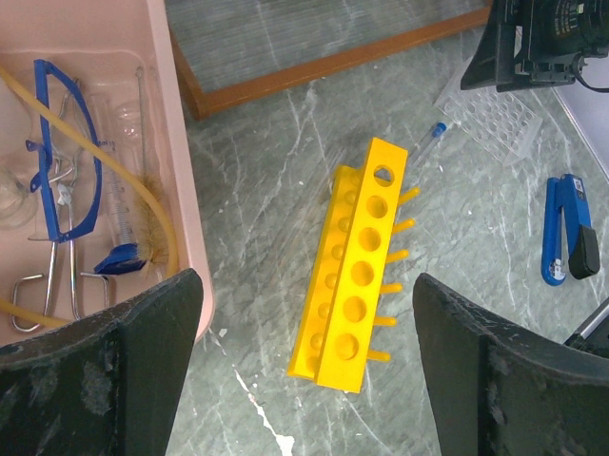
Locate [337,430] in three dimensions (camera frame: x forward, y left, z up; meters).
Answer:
(0.414, -0.034, -0.207)

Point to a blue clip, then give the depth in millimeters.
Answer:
(578, 201), 517 millimeters

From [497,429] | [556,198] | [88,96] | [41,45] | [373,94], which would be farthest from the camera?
[556,198]

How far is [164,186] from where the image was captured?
37.0cm

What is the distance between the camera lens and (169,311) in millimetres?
119

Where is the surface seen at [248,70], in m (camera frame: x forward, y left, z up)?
(0.467, 0.062, 0.178)

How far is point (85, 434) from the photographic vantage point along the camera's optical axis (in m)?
0.08

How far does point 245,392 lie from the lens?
39.7 centimetres

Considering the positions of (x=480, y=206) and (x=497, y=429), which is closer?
(x=497, y=429)

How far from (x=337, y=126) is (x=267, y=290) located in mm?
209

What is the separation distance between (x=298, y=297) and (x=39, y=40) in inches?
12.89

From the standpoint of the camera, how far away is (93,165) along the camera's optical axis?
0.39 metres

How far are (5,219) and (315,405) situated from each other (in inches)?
12.75

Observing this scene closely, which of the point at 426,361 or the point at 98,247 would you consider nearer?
the point at 426,361

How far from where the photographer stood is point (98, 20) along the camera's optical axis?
13.78 inches

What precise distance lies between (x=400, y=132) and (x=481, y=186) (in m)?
0.13

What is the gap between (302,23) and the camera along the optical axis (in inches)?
19.69

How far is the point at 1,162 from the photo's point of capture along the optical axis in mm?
376
